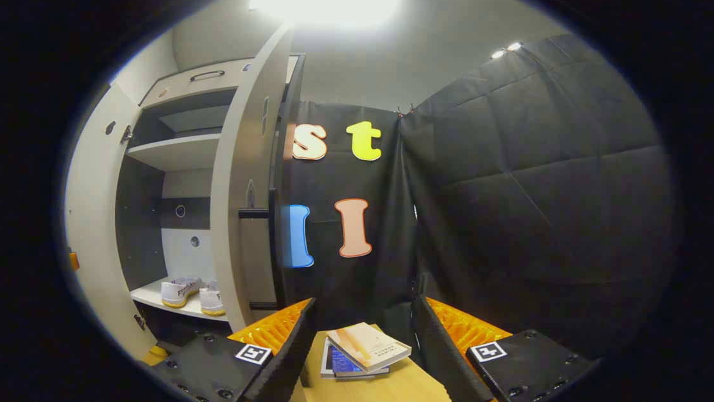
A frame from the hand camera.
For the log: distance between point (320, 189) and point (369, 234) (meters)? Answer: 0.342 m
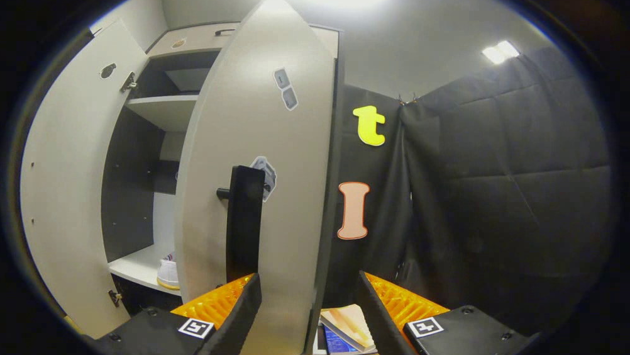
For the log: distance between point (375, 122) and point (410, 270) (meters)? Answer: 0.938 m
